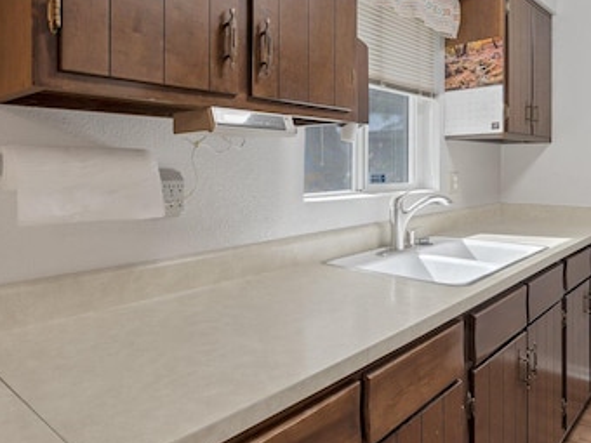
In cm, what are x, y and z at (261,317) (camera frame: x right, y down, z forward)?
(-7, 21, 115)

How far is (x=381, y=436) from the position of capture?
3.37 ft

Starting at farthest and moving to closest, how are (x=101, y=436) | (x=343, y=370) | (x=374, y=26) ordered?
1. (x=374, y=26)
2. (x=343, y=370)
3. (x=101, y=436)

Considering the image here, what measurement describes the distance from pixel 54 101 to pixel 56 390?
563 mm

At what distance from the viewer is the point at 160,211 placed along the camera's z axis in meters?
1.17

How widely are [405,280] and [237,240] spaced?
515mm

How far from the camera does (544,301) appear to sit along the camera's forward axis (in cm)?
177

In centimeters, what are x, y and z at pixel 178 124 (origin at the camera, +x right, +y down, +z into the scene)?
(-27, -24, 119)

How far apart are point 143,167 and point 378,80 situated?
1297 mm

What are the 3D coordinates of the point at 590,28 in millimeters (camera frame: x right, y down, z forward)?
(1669, -1091, 2563)

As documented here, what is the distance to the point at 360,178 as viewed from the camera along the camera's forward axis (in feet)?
6.87

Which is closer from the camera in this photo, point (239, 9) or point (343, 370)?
point (343, 370)

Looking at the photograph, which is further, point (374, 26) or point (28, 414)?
point (374, 26)

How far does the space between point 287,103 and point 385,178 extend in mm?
1172

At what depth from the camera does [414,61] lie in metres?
2.29

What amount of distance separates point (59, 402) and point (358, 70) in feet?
3.88

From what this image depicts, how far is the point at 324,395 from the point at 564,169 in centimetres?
246

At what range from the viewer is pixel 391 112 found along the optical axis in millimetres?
2317

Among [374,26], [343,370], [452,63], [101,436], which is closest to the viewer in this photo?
[101,436]

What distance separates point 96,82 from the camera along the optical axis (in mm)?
892

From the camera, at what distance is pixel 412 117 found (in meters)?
2.43

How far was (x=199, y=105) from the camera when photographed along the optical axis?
41.2 inches

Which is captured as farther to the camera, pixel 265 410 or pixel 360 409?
pixel 360 409
